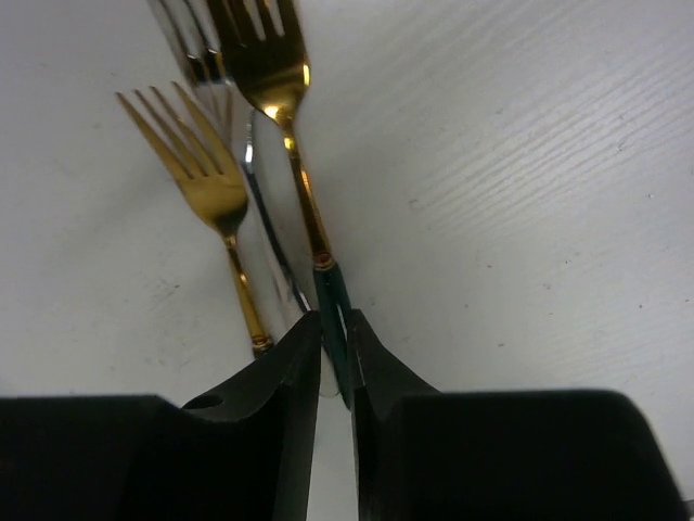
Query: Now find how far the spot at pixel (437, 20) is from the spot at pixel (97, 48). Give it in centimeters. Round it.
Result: 11cm
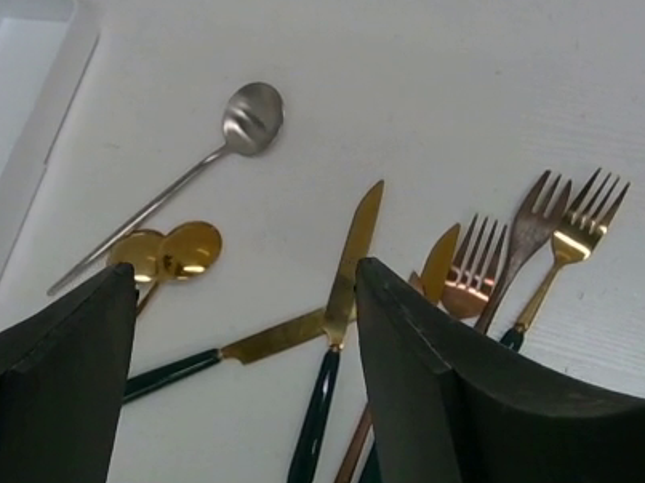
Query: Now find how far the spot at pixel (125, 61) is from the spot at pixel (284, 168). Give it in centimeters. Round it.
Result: 17cm
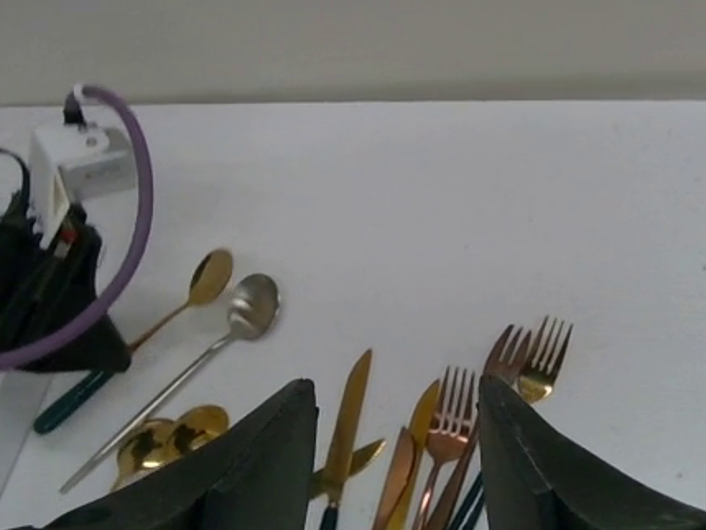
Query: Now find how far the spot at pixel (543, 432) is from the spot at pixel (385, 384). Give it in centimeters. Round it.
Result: 36cm
